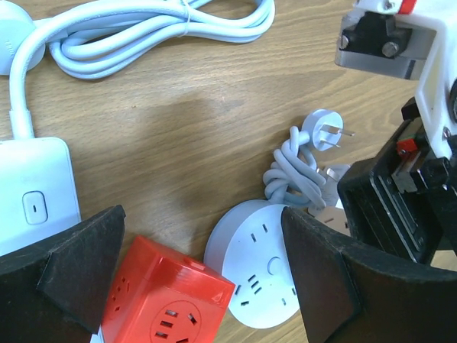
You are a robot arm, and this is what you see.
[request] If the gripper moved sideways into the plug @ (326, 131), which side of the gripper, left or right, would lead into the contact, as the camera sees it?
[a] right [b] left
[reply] a
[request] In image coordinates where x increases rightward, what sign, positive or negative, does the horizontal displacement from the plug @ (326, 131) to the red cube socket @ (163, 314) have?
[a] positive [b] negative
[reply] b
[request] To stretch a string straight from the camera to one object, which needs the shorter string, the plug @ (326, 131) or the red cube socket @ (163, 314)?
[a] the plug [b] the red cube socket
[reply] b
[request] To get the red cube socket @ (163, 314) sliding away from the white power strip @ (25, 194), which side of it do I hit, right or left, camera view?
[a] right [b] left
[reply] b
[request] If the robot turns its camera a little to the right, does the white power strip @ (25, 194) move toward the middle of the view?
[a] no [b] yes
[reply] a
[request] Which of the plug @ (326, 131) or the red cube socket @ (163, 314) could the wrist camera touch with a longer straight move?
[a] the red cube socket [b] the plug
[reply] b
